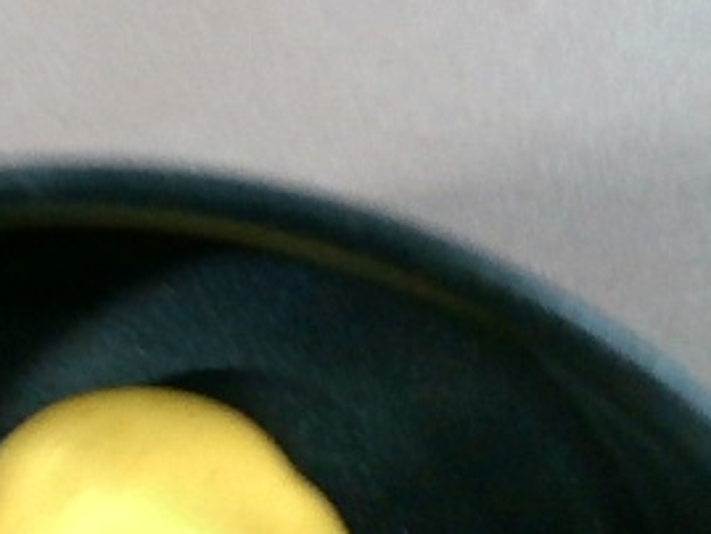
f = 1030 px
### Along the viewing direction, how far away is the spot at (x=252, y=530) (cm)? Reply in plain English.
The z-distance from the camera to the spot at (x=252, y=530) is 14.0 centimetres.

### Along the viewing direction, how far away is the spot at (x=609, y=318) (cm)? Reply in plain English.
The z-distance from the camera to the spot at (x=609, y=318) is 17.4 centimetres.

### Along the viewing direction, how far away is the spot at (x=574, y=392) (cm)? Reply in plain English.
The z-distance from the camera to the spot at (x=574, y=392) is 17.3 centimetres.

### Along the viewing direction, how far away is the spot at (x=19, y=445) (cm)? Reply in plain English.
The z-distance from the camera to the spot at (x=19, y=445) is 14.6 centimetres.

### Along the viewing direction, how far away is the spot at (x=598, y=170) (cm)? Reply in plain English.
The z-distance from the camera to the spot at (x=598, y=170) is 17.4 centimetres.

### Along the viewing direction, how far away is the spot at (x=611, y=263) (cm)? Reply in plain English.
The z-distance from the camera to the spot at (x=611, y=263) is 17.5 centimetres.

